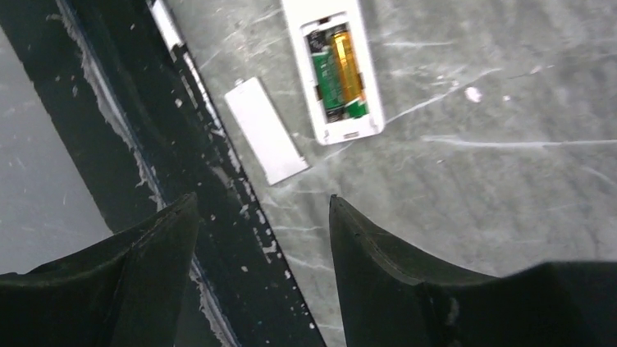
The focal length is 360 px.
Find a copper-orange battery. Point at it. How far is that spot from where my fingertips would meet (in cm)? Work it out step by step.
Where the fingertips would meet: at (261, 203), depth ≈ 14.9 cm
Copper-orange battery: at (347, 67), depth ≈ 17.4 cm
Forward = object depth − fingertip depth = 17.4 − 14.9 = 2.5 cm
Right of the fingertips ≈ 4.1 cm
Down from the fingertips ≈ -6.3 cm
Straight-line distance = √(forward² + right² + down²) = √(2.5² + 4.1² + (-6.3)²) = 7.9 cm
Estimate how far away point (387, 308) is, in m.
0.069
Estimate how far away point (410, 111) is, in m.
0.190
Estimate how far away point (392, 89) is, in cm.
18.9
